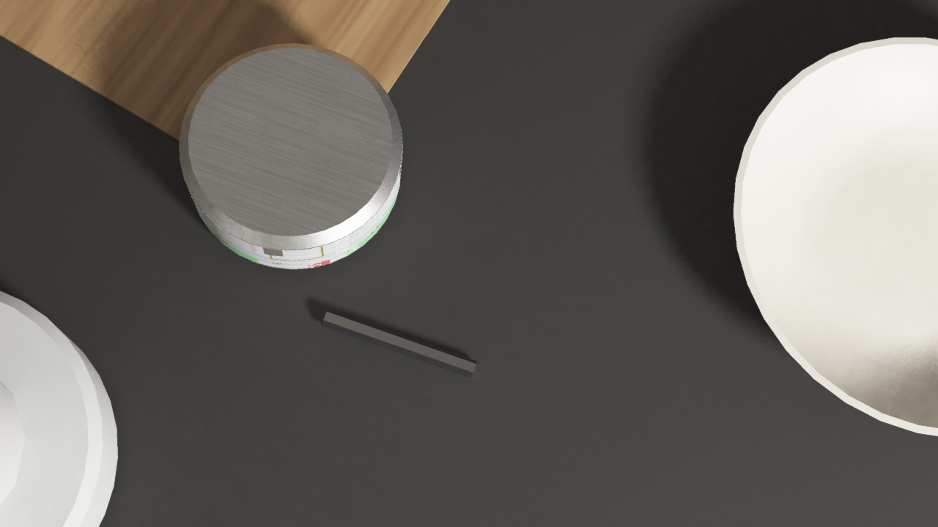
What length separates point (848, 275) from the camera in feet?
1.60

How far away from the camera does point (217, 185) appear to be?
1.453ft

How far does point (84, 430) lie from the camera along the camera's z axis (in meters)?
0.41

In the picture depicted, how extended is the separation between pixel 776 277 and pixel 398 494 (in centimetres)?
17.3

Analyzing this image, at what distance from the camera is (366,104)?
0.46 metres

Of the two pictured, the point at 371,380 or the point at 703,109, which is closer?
the point at 371,380

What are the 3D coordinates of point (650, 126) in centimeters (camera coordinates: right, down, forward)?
(7.7, -5.8, 50.5)

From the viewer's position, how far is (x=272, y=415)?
45.7 cm

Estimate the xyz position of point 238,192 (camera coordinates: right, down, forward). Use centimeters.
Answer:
(-8.6, -2.7, 44.3)

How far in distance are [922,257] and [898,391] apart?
6.3 centimetres

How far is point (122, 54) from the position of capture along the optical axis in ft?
1.61

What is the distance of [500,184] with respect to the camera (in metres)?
0.49

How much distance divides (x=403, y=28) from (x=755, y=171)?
0.523 ft

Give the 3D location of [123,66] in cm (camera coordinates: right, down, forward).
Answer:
(-14.3, -8.1, 49.1)

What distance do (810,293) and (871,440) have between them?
0.06 m

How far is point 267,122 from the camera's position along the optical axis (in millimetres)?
452

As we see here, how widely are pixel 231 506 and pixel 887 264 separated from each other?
0.28 m

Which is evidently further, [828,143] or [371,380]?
[828,143]

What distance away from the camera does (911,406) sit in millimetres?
460

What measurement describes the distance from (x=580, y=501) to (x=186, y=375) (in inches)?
6.30

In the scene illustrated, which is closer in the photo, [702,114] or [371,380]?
[371,380]
